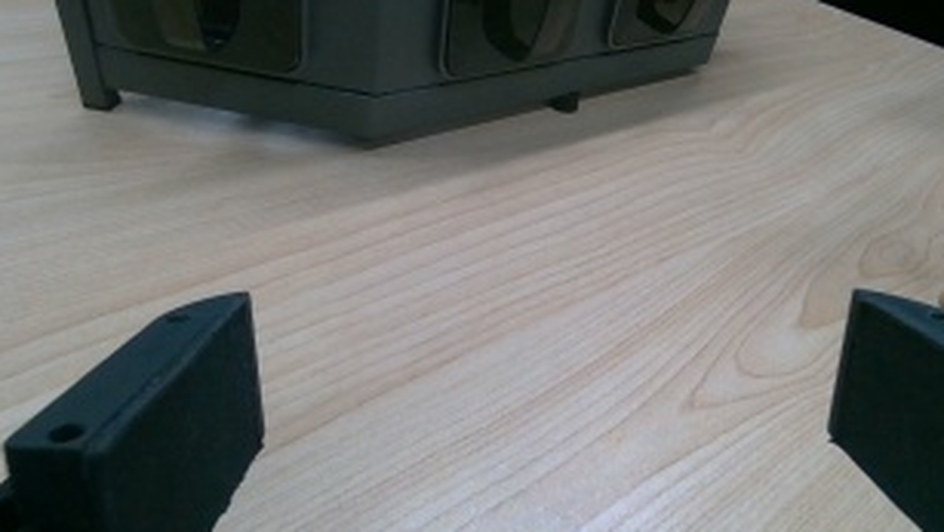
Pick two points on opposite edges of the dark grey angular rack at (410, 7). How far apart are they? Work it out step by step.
True span ≈ 37.2 cm
Opposite edges: (63, 27), (721, 27)
Span in pixels = 721 - 63 = 658 px
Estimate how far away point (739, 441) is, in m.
0.213
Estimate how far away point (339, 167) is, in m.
0.312
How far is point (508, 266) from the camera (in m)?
0.271
